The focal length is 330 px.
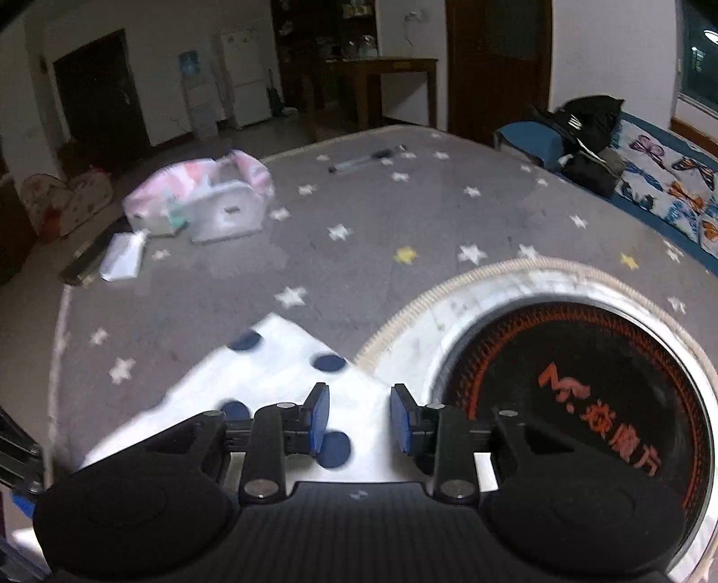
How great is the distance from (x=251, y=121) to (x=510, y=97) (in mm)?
3608

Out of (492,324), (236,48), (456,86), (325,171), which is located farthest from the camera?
(236,48)

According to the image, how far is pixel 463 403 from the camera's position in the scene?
0.655 ft

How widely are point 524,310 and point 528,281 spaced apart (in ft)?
0.129

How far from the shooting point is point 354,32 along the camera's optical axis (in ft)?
8.797

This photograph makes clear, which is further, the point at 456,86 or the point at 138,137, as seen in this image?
the point at 138,137

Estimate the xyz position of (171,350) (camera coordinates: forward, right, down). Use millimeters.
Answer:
(246, -159, 34)

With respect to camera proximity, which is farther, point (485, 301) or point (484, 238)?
point (484, 238)

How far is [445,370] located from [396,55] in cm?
333.7

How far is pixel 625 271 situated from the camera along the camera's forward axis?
0.277 metres

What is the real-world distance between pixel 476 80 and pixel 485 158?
235.5 centimetres

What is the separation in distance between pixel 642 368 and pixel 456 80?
2.865m

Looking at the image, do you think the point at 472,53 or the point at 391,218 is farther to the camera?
the point at 472,53

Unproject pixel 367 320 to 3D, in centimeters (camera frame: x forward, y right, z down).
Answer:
(25.7, 0.5, 0.9)

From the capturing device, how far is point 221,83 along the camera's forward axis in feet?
11.847

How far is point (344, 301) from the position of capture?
0.274 m

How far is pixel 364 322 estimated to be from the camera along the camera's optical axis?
255 mm

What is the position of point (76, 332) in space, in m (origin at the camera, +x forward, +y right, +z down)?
(0.269, -0.315, 0.025)

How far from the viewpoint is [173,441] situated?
70mm

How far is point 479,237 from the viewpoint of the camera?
0.327 metres

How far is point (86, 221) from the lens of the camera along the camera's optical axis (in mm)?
2367

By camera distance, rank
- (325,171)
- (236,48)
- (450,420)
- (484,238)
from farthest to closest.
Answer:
(236,48), (325,171), (484,238), (450,420)

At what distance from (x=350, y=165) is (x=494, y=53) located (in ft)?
7.935
